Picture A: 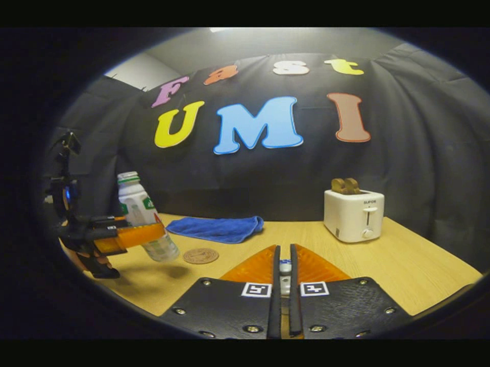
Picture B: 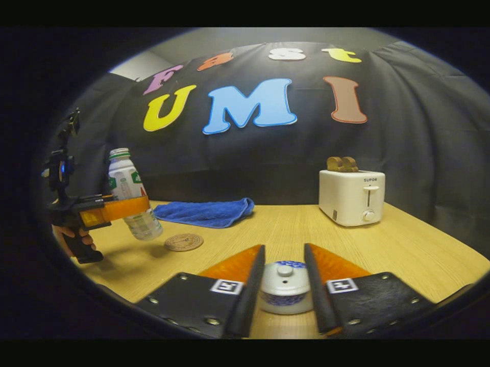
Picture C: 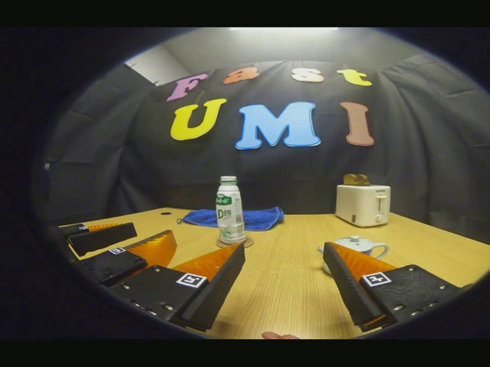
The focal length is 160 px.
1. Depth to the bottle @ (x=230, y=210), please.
Roughly 331 mm.
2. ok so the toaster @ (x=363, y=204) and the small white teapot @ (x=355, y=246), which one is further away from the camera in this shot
the toaster
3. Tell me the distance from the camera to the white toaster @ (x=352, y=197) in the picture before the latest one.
The camera is 288 mm from the white toaster @ (x=352, y=197) in the picture before the latest one.
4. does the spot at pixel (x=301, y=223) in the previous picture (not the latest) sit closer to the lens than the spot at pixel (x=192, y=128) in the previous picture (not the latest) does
yes
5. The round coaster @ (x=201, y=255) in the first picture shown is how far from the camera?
About 340 mm from the camera.
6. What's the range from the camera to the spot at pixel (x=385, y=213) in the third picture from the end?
The camera is 403 mm from the spot at pixel (x=385, y=213) in the third picture from the end.
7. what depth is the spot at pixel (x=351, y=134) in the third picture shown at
About 524 mm.
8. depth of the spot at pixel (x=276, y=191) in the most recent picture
Looks like 623 mm.
